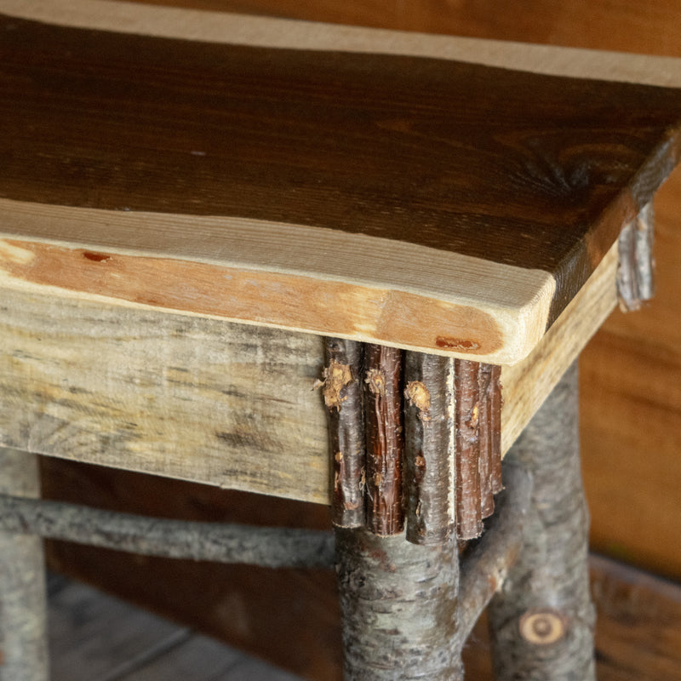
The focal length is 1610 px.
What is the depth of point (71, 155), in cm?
100.7
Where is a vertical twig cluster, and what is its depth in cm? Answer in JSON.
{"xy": [412, 440], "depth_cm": 91.5}
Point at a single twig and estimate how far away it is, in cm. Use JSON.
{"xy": [345, 430], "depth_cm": 93.1}
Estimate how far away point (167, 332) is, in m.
0.97
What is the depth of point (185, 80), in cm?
116.5
